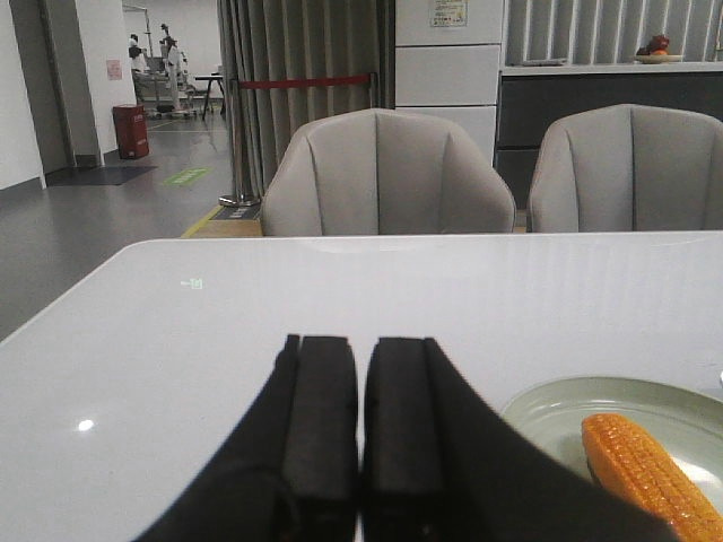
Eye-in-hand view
Estimate how far from the lens point (680, 264) is. Measure in cm. Answer in a sentence.
The camera is 73.3 cm from point (680, 264).

Which is the more faraway one, point (659, 472) or point (618, 390)? Answer in a sentence.
Point (618, 390) is the farther one.

Please identify which of point (98, 278) and point (687, 192) is nearest the camera. Tell me briefly.
Point (98, 278).

How far does point (664, 199) lie from the point of view of this shot? Measure in cm. Tell me briefly.
Approximately 112.8 cm.

